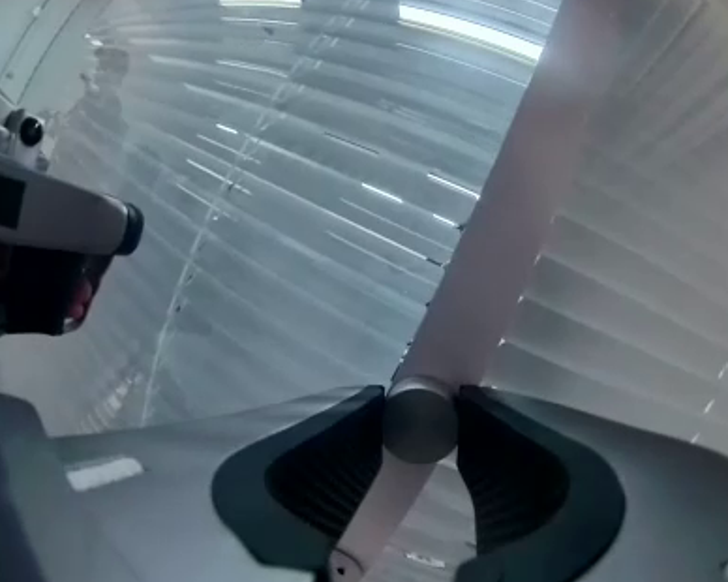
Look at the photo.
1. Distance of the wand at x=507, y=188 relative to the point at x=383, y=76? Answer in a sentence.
Going straight from the point at x=383, y=76 to the wand at x=507, y=188 covers 11.9cm.
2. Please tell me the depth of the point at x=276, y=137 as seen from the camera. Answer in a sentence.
The estimated depth of the point at x=276, y=137 from the camera is 16.9cm.
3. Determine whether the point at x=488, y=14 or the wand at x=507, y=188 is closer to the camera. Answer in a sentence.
The nearer to the camera, of the point at x=488, y=14 and the wand at x=507, y=188, is the wand at x=507, y=188.
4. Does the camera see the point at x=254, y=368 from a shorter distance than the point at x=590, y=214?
No
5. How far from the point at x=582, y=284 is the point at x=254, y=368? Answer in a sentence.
distance from the point at x=254, y=368 to the point at x=582, y=284 is roughly 20.2cm
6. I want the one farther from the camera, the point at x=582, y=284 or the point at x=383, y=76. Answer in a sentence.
Depth comparison of the point at x=582, y=284 and the point at x=383, y=76: the farther is the point at x=383, y=76.
